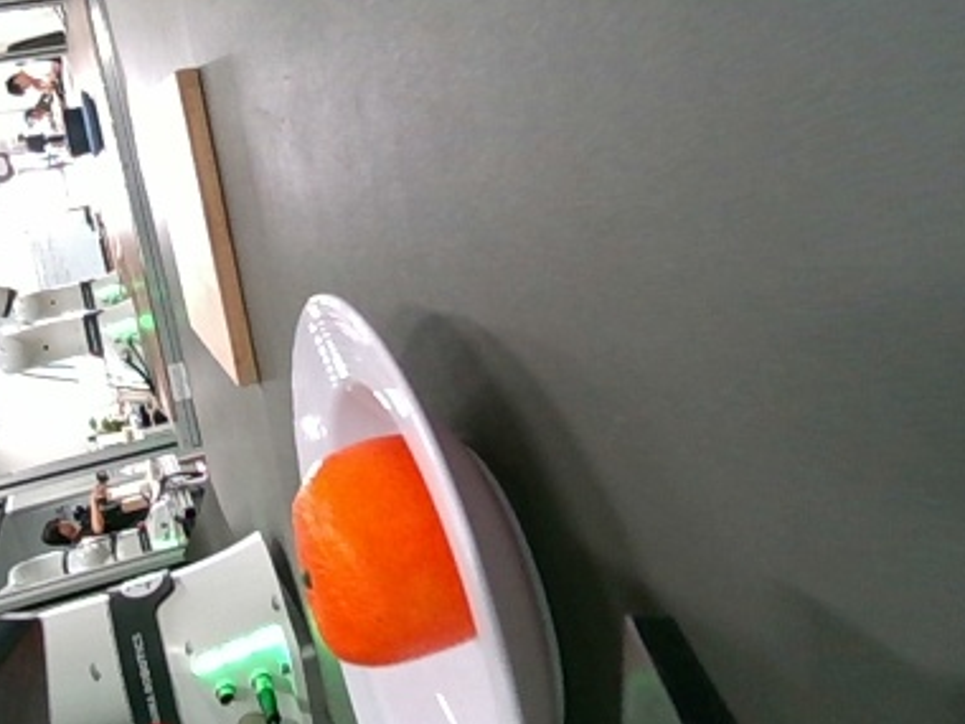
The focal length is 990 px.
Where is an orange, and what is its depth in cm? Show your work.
Location: (387, 600)
Edge pixels: (335, 454), (409, 659)
Size in the image = √((409 - 335)² + (659 - 454)²) = 218 px
Real size ≈ 6.3 cm
Distance from the camera = focal length × real size / size in the image = 990 × 6.3 / 218 = 28.6 cm
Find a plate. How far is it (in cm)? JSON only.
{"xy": [460, 722], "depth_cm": 34.2}
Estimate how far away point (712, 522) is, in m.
0.194
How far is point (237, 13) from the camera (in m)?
0.530
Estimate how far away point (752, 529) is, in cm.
18.2
